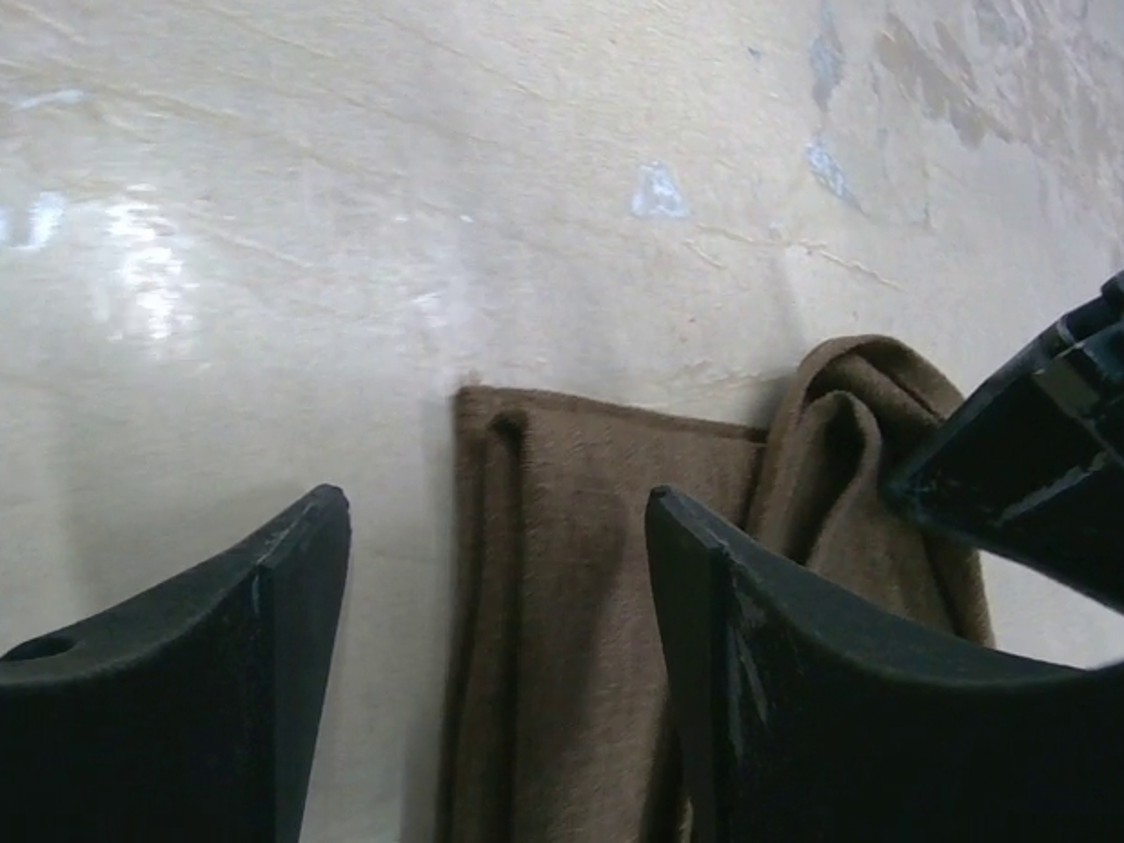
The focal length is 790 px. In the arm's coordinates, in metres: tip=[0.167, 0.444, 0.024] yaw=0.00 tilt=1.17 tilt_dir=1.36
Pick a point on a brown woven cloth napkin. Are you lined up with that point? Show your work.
Brown woven cloth napkin: pixel (556, 742)
Going straight down, the gripper lands at: (458, 510)
Error right in the picture ≈ 0.018 m
Error up in the picture ≈ -0.046 m
Picture right, in the arm's axes = (cos(yaw), sin(yaw)) = (cos(0.00), sin(0.00)) = (1.000, 0.000)
Picture up, in the arm's axes = (-sin(yaw), cos(yaw)) = (0.000, 1.000)
Move = error right × picture right + error up × picture up = 0.018 × (1.000, 0.000) + (-0.046) × (0.000, 1.000) = (0.018, -0.046) m
Target = tip + move = (0.167, 0.444) + (0.018, -0.046) = (0.185, 0.398) m
Distance to move = √(0.018² + (-0.046)²) = 0.049 m
Lined up (within 0.02 m)? 0.049 ≥ 0.02, so no
